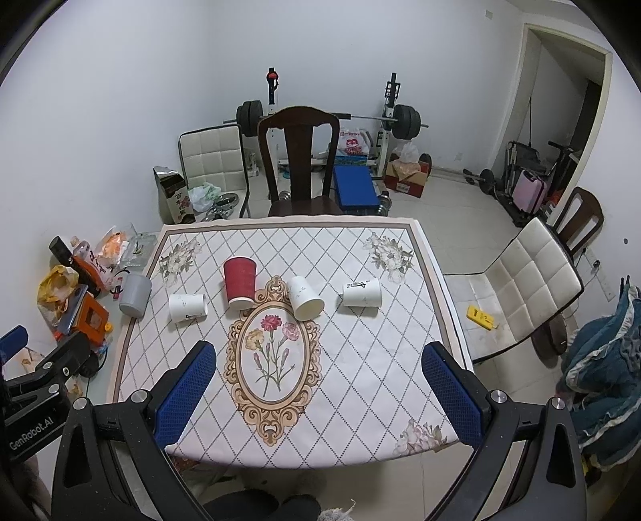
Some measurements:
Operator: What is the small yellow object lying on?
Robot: The small yellow object is lying on a white padded chair.
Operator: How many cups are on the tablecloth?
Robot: There are four cups on the tablecloth.
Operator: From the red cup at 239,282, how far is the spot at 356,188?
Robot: In the real scene, the red cup at 239,282 and the spot at 356,188 are separated by 1493 mm, point to point.
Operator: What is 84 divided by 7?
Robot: 12
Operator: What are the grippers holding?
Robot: The grippers are not holding anything.
